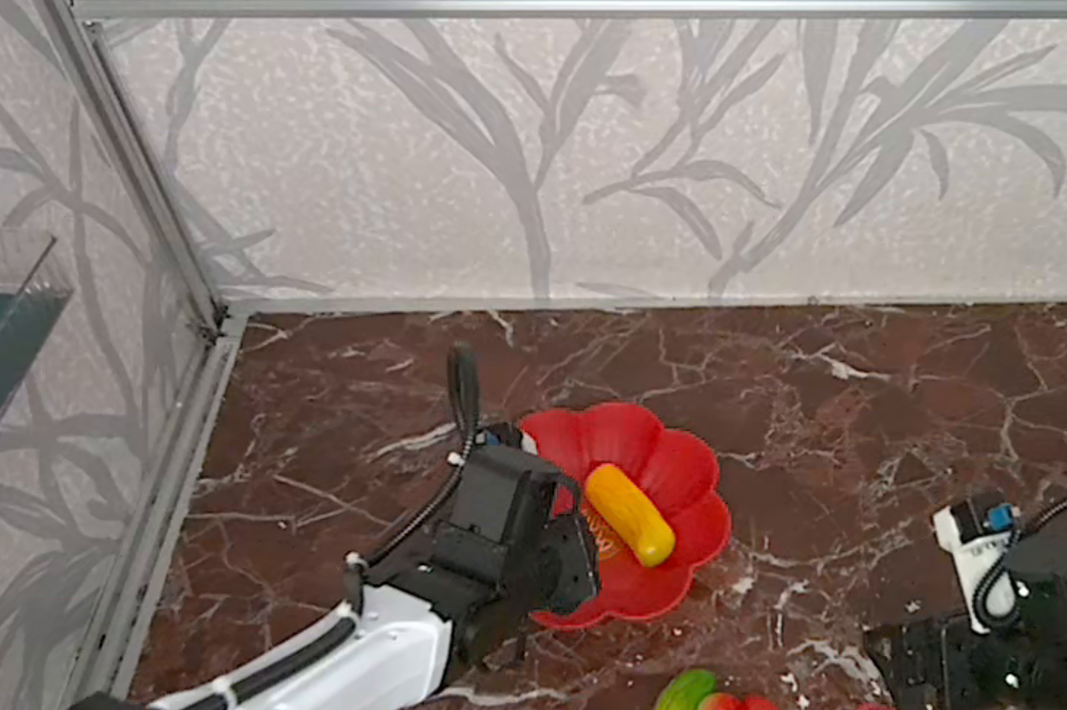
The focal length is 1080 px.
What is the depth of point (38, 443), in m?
0.976
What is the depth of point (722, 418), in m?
1.144
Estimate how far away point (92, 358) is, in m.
1.056
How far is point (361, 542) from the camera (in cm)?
104.1
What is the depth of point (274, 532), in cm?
105.1
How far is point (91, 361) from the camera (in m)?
1.052
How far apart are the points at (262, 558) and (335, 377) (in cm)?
23.1
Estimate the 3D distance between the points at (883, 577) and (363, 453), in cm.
53.8
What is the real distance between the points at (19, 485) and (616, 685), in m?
0.549
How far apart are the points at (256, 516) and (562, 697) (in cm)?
36.7
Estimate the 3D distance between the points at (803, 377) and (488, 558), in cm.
56.3
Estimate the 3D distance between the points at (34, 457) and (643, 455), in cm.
55.3
